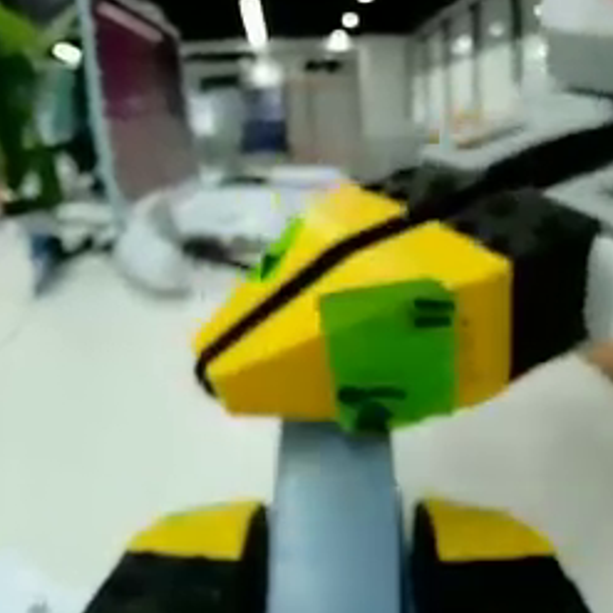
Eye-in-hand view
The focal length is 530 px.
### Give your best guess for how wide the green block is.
1.9 centimeters

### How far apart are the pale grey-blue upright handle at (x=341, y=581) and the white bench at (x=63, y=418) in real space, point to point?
~15.8 centimeters

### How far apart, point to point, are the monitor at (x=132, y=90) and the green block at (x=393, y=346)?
approx 51.3 centimeters

